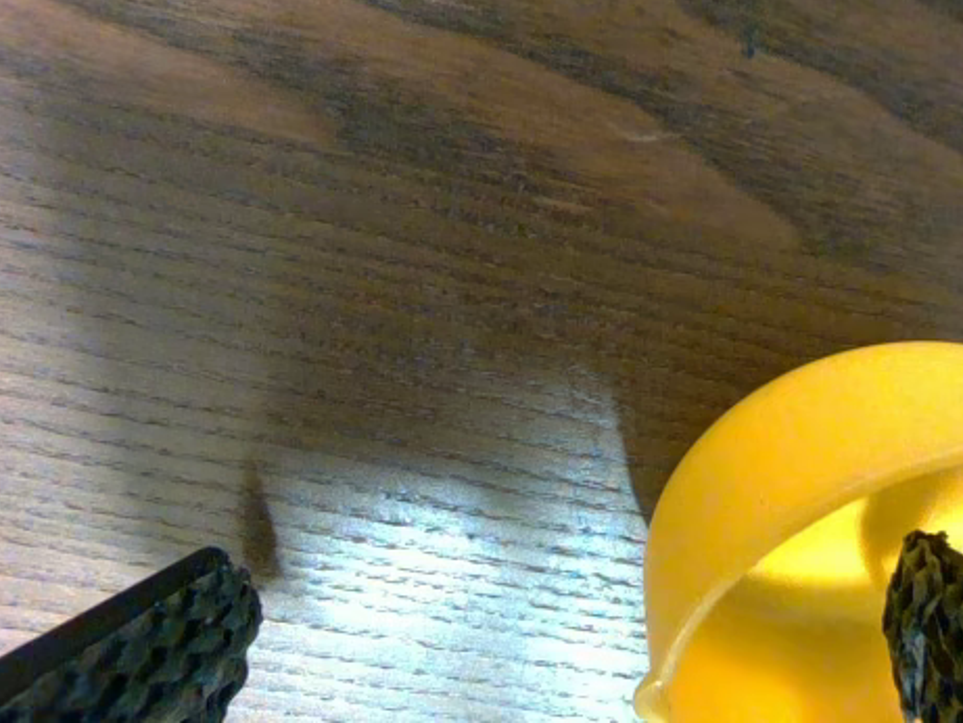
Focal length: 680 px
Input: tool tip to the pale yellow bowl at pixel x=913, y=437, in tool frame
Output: 32 mm to the right, then 38 mm up, then 19 mm back.
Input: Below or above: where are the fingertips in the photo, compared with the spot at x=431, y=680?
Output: Above.
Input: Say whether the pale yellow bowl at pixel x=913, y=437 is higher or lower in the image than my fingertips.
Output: Higher.
